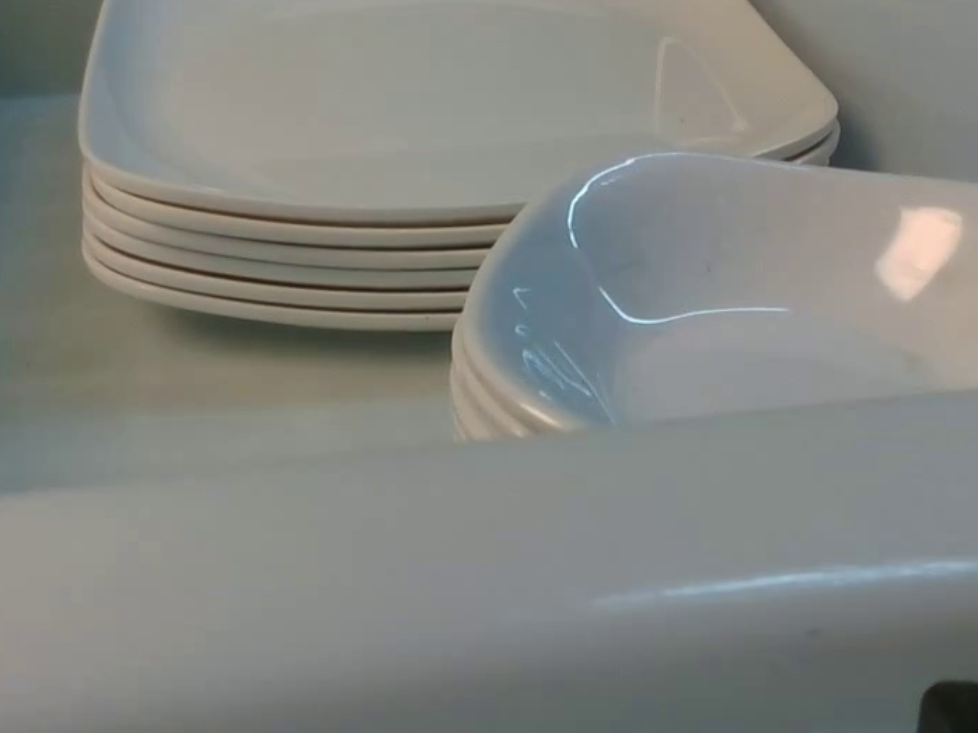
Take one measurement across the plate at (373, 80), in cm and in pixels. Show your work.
Physical span ≈ 24.4 cm
Edges: (86, 80), (818, 80)
Apparent span = 818 − 86 = 732 px
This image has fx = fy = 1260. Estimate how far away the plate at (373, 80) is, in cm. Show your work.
Distance = focal length × physical span ÷ apparent span = 1260 × 24.4 ÷ 732 = 42.0 cm
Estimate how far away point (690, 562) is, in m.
0.121
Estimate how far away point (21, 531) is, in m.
0.119
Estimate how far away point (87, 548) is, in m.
0.118
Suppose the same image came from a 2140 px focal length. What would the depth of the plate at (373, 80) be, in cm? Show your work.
Distance = focal length × physical span ÷ apparent span = 2140 × 24.4 ÷ 732 = 71.3 cm
